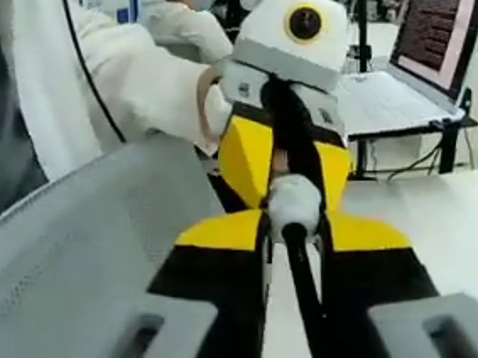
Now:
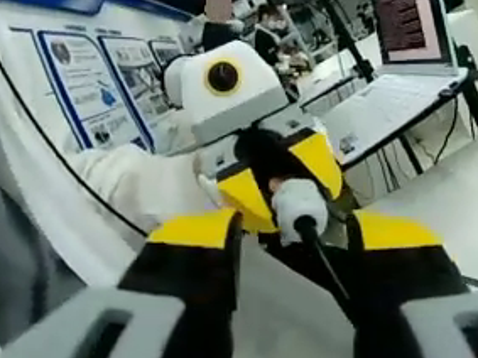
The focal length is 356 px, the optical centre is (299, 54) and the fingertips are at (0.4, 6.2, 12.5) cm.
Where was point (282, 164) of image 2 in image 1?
[301, 150]
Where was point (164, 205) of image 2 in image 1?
[150, 100]
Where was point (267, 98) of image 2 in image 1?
[324, 74]
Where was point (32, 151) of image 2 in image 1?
out of view
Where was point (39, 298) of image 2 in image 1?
out of view
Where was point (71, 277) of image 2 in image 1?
[25, 142]
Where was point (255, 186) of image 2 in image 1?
[269, 148]
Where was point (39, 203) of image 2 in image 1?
[25, 54]
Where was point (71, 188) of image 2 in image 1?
[64, 48]
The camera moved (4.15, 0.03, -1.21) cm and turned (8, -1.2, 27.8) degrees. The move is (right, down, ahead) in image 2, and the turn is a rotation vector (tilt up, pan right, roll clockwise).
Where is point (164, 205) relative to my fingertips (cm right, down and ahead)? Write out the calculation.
Match in image 1: (150, 100)
Lens distortion: too large to triangulate
Estimated depth ~ 29.2 cm
Right of the camera ~ -12.5 cm
Down from the camera ~ 13.9 cm
Offset = (right, down, depth) - fingertips = (-12.5, 13.9, 29.2) - (0.4, 6.2, 12.5) = (-12.9, 7.7, 16.7) cm
Is that point where the fingertips would close? no
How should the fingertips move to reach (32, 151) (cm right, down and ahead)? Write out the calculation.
Match in image 1: out of view, so can't triangulate
Estimated depth ~ 23.7 cm
Right of the camera ~ -23.1 cm
Down from the camera ~ 8.4 cm
Offset = (right, down, depth) - fingertips = (-23.1, 8.4, 23.7) - (0.4, 6.2, 12.5) = (-23.5, 2.2, 11.2) cm
Is that point where the fingertips would close? no
